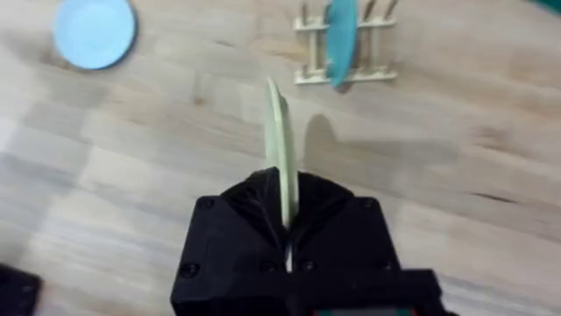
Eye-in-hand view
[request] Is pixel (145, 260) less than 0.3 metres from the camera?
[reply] no
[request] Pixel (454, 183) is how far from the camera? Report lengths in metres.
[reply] About 0.410 metres from the camera.
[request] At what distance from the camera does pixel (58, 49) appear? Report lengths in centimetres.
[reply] It's roughly 45.1 centimetres from the lens.
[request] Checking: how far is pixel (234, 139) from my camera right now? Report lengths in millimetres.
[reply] 431 millimetres.
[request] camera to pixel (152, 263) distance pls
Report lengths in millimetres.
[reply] 437 millimetres from the camera.
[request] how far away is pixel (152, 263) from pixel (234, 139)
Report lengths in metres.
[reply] About 0.203 metres, straight-line.
